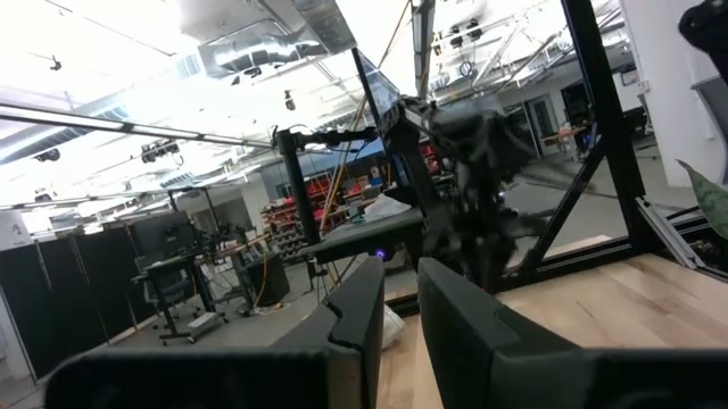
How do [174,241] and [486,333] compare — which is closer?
[486,333]

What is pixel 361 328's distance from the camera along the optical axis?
0.211 feet

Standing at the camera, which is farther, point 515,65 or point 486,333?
point 515,65

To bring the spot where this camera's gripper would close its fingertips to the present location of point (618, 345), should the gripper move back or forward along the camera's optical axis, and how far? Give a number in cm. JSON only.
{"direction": "forward", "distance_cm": 34.5}

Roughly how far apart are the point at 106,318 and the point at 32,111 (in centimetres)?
221.0

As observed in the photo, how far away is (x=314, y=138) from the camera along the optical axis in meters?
1.127

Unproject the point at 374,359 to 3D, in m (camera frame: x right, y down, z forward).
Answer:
(0.002, 0.030, 0.074)

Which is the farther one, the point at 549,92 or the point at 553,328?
the point at 549,92

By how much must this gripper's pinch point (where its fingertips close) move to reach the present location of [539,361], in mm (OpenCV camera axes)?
(11, 0, -64)

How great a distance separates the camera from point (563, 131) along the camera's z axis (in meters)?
4.614

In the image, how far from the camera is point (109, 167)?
4.649m

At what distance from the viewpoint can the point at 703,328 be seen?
436 millimetres

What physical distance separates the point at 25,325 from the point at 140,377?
4992 mm

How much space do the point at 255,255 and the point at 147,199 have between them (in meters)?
1.994

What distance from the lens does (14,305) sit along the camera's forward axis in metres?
3.553

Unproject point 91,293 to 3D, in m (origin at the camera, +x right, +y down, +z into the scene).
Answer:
(-3.004, 0.934, 3.970)

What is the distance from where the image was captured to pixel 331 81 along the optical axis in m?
4.607

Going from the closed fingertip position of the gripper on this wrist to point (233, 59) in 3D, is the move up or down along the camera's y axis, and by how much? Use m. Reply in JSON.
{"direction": "up", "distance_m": 1.405}

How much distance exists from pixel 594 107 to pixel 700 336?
41.0 cm

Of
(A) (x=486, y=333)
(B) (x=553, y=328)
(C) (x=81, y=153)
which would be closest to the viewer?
(A) (x=486, y=333)

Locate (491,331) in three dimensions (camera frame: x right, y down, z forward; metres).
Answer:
(0.021, 0.021, 0.063)

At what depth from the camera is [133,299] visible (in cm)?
422.7

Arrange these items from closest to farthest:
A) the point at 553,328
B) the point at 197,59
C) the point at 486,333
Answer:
the point at 486,333 → the point at 553,328 → the point at 197,59

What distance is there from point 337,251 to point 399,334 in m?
0.496

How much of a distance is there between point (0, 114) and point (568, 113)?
587.6cm

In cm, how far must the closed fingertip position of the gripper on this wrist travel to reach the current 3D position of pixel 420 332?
59.9

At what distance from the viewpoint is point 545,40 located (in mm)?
4473
